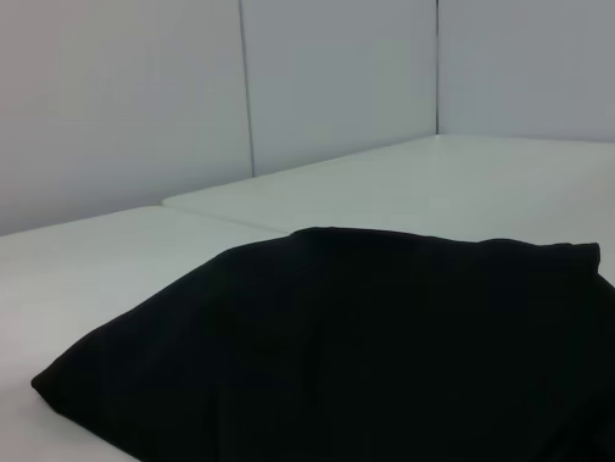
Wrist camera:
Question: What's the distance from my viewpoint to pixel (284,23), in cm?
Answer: 104.1 centimetres

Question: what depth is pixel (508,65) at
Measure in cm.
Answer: 116.5 centimetres

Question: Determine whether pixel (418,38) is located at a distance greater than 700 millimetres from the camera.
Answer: yes

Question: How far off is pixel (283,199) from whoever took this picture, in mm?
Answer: 896 millimetres

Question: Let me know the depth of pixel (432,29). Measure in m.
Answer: 1.227 metres

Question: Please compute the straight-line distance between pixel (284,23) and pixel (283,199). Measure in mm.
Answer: 293 millimetres

